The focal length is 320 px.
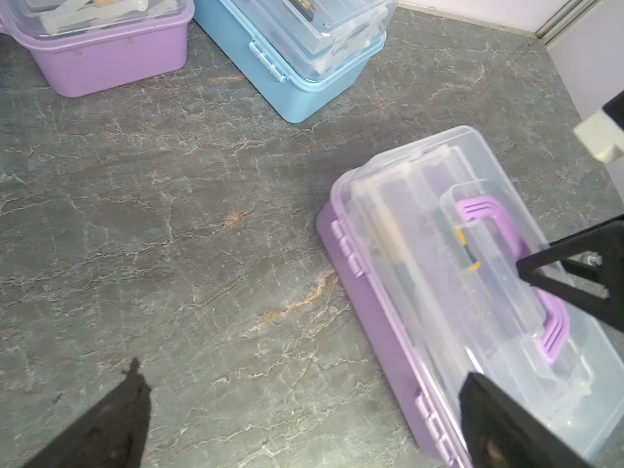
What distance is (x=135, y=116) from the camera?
324mm

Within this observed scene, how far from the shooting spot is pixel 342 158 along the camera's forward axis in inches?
15.88

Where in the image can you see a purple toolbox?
[453,278]

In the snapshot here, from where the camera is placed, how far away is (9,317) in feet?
0.795

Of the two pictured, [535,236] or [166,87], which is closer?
[535,236]

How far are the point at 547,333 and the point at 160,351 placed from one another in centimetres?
34.1

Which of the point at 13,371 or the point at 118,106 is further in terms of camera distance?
the point at 118,106

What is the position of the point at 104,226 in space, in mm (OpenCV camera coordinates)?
(-193, -7, 284)

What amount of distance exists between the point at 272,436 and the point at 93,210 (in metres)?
0.250

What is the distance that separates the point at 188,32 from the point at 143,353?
35.1 centimetres

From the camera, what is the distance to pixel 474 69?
569 millimetres

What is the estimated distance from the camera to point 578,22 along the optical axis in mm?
649

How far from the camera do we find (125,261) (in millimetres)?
282

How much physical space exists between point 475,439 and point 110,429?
0.096m

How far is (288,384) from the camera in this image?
302 mm

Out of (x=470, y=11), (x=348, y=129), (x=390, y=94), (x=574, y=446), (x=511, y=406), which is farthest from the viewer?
(x=470, y=11)

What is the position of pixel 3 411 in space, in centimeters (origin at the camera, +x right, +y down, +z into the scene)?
(-22.6, 12.0, 22.7)

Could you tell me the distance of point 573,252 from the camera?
24.4cm
